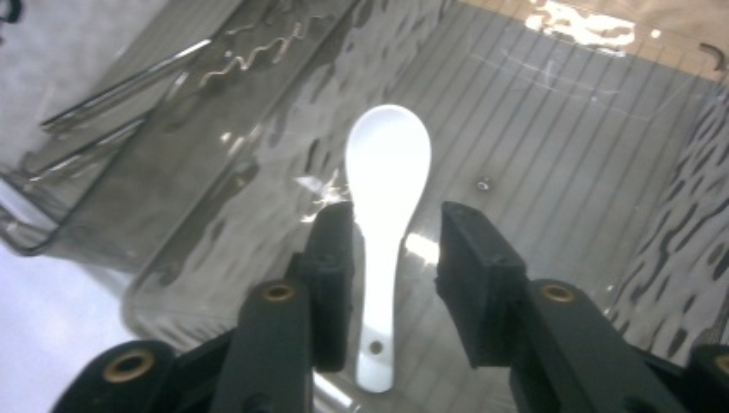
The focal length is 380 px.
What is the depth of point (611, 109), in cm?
19.7
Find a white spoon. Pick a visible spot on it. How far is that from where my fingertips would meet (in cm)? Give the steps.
Where the fingertips would meet: at (393, 228), depth ~ 11.2 cm
White spoon: at (387, 143), depth ~ 18.9 cm
Ahead = object depth - fingertip depth = 18.9 - 11.2 = 7.7 cm
Right of the fingertips ~ 0.3 cm
Down from the fingertips ~ -3.8 cm
Distance = sqrt(ahead**2 + right**2 + down**2) = sqrt(7.7**2 + 0.3**2 + (-3.8)**2) = 8.6 cm
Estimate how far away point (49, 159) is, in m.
0.25
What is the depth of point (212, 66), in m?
0.16
